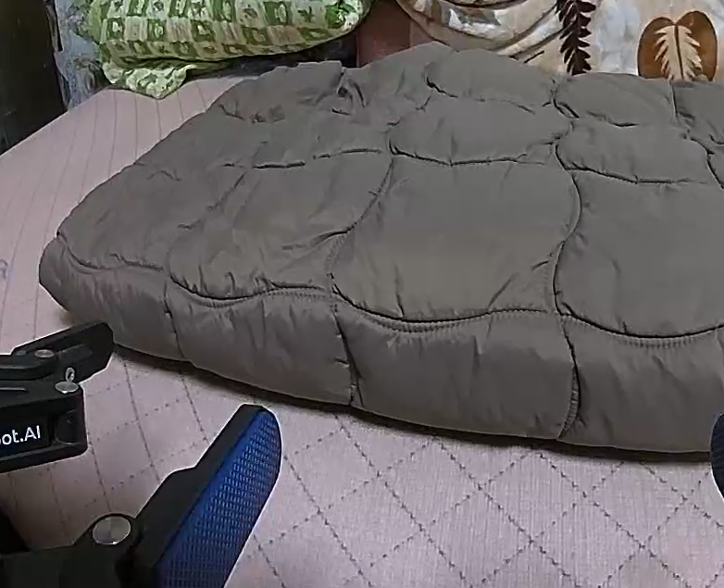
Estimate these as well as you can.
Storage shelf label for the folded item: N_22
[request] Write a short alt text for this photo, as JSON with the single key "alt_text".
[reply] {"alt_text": "A folded grey-brown quilted item on a pink bed, with gripper fingers in the foreground"}
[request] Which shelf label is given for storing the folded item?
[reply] The folded item should go to the shelf labelled N_22.
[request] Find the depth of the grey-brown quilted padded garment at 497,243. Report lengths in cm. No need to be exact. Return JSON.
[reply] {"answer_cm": 25}
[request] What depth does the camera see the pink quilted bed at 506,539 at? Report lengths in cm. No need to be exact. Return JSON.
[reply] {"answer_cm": 22}
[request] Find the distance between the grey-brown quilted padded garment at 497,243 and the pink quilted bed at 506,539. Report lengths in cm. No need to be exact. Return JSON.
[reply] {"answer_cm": 13}
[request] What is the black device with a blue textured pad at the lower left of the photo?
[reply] A robotic gripper
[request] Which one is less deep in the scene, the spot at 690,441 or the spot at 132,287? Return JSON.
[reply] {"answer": "spot at 690,441"}
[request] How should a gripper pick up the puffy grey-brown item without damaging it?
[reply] Pinch a folded edge gently and lift slowly
